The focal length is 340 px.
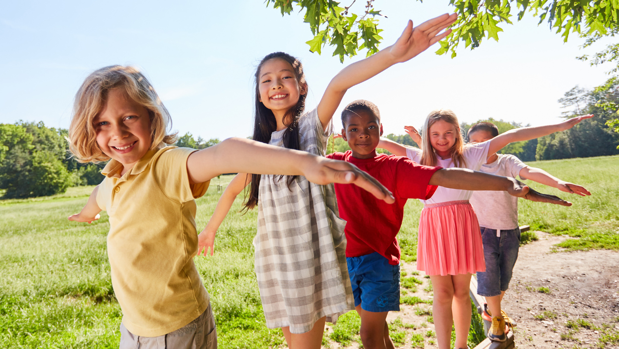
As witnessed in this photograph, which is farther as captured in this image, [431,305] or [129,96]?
[431,305]

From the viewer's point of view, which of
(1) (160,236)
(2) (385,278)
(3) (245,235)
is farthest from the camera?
(3) (245,235)

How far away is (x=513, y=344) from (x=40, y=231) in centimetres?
1653

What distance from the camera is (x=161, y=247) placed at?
1.58 m

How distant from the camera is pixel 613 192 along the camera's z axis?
41.7 feet

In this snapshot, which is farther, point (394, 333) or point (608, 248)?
point (608, 248)

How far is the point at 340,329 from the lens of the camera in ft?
13.2

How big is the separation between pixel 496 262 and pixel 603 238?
17.8ft

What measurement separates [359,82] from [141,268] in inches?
53.1

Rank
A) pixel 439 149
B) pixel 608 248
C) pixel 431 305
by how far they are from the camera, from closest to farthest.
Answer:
pixel 439 149
pixel 431 305
pixel 608 248

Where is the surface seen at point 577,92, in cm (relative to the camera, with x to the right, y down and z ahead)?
(2514, -771, 3212)

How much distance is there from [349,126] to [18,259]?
10.2 meters

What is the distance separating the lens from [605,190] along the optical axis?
13875 millimetres

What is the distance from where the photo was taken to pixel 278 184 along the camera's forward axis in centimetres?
188

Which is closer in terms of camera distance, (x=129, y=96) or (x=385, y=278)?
(x=129, y=96)

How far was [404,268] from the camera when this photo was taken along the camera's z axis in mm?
6281

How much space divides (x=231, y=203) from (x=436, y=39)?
1664 millimetres

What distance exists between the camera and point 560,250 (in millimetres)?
6605

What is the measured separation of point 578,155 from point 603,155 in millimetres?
5827

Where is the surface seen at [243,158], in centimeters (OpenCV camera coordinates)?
(-21, -5, 112)

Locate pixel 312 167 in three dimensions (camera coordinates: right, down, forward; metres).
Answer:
(0.01, -0.02, 1.01)

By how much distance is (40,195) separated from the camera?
170 feet

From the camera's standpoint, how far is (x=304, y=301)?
5.71 feet
